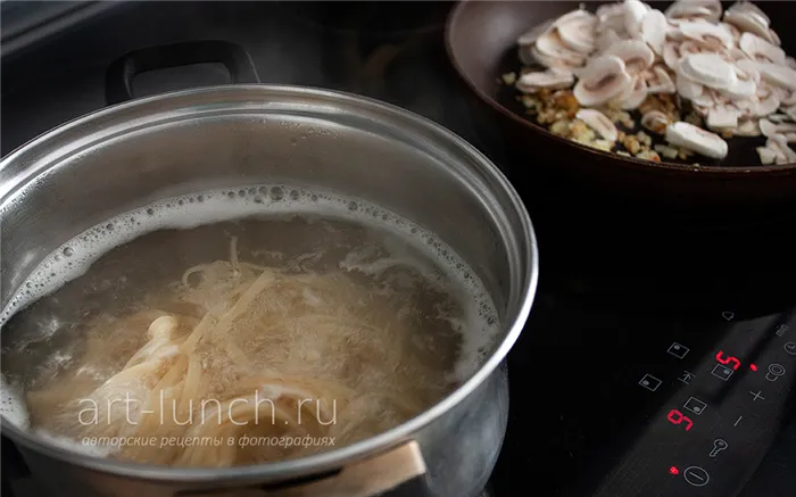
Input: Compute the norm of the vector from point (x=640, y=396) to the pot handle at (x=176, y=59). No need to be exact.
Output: ~29 cm
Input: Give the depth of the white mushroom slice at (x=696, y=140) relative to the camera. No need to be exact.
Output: ~65 cm
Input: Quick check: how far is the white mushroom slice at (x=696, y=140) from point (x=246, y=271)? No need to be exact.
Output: ~28 cm
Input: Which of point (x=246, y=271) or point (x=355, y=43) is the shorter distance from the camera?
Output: point (x=246, y=271)
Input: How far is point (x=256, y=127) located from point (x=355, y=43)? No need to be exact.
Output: ~20 cm
